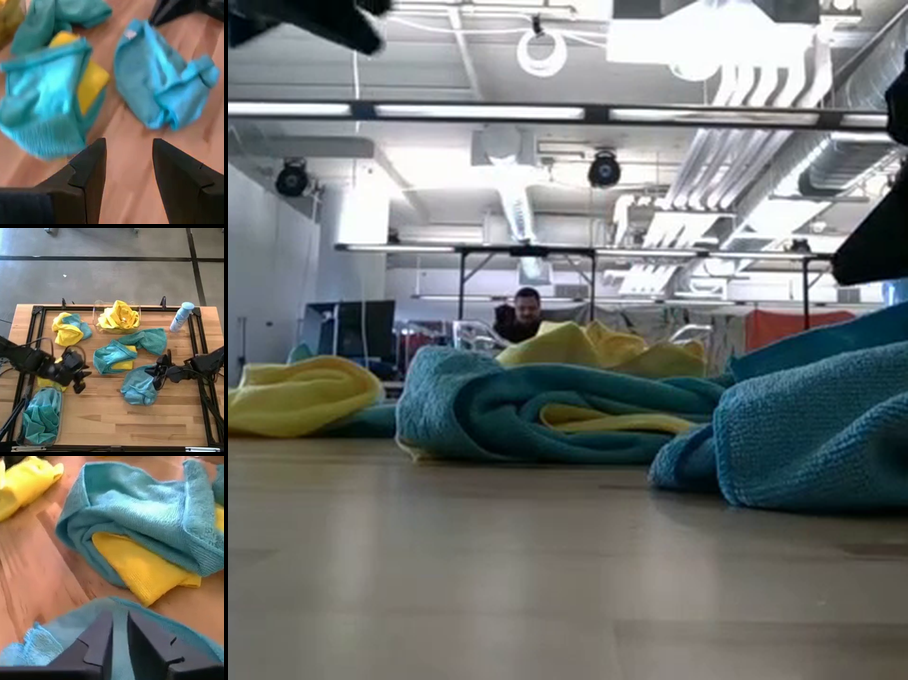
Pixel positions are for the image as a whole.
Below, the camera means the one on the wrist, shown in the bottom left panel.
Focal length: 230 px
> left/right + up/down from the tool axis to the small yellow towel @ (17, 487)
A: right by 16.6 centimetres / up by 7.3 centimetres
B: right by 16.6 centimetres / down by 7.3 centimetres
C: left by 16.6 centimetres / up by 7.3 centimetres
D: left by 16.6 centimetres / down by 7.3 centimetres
C
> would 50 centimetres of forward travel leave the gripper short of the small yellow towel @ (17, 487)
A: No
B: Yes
A
